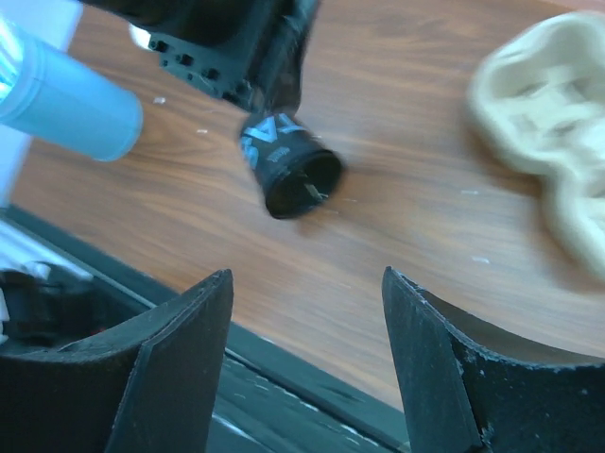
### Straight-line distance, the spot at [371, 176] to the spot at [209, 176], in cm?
19.9

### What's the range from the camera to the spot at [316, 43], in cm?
43.2

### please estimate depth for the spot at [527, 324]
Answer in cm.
32.6

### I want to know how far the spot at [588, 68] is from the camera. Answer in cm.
28.8

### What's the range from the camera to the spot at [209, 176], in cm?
45.6

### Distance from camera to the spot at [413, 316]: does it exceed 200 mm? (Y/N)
N

